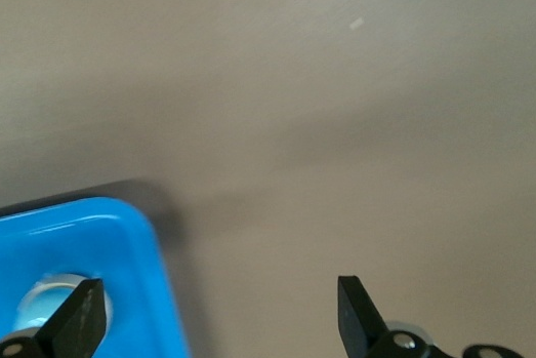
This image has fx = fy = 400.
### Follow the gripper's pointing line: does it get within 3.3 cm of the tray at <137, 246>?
No.

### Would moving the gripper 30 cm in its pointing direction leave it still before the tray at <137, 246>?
No.

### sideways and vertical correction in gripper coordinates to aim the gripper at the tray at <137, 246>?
Left: 6.4 cm, then down: 2.7 cm.

